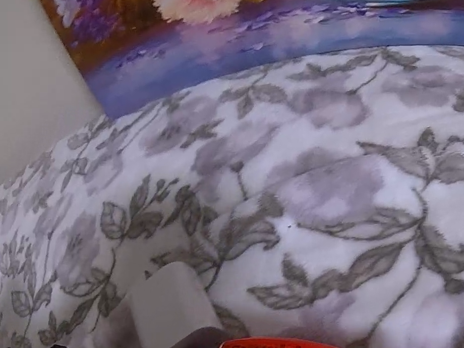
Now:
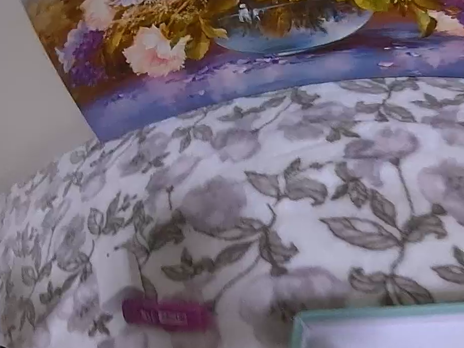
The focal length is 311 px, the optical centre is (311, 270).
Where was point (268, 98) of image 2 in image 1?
[352, 56]
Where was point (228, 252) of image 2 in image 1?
[368, 259]
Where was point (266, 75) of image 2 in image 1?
[348, 29]
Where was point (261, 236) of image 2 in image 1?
[415, 234]
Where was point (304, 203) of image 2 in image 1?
[459, 188]
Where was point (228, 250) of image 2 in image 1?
[366, 257]
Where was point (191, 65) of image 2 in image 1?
[248, 9]
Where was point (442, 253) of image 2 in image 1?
out of view
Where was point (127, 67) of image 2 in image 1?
[154, 13]
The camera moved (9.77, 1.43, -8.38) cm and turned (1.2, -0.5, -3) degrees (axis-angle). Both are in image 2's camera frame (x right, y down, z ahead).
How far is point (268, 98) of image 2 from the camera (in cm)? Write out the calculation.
In image 1: (352, 56)
Lens distortion: too large to triangulate
Estimated depth ≈ 31.4 cm
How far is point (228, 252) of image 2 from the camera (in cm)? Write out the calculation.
In image 1: (368, 259)
Lens distortion: small
Without the rotation = (368, 259) rotated by (-1.2, 0.5, 3) degrees = (371, 269)
Parallax in x = 371 - 228 = 143 px
Pixels from centre = 371 - 311 = 60 px
Depth = (focal length * move right - pixels from centre * move ahead) / parallax = (311 * 9.77 - 60 * (-8.38)) / 143 = (3038.47 - (-502.8)) / 143 = 3541.27 / 143 = 24.8 cm
